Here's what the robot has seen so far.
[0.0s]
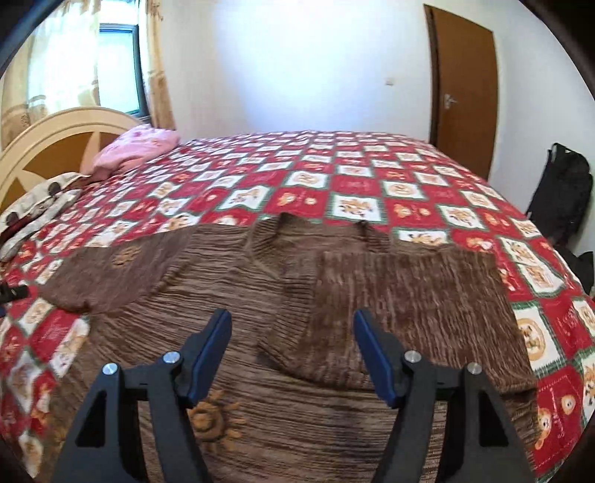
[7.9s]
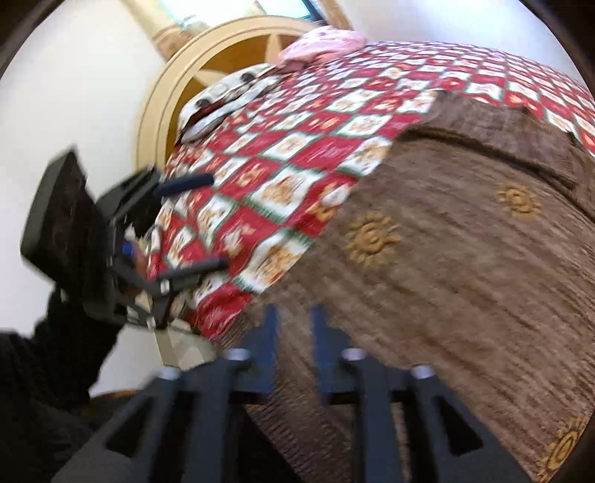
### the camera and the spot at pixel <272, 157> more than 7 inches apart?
Yes

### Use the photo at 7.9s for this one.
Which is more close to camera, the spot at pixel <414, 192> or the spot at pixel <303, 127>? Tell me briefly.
Going with the spot at pixel <414, 192>.

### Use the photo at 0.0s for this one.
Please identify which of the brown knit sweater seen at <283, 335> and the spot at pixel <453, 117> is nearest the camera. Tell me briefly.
The closer one is the brown knit sweater seen at <283, 335>.

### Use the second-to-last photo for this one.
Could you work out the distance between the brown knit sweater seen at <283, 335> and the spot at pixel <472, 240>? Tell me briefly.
Around 10.1 inches, point to point.

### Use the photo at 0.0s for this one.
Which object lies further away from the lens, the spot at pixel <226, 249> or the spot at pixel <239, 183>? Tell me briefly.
The spot at pixel <239, 183> sits farther back.

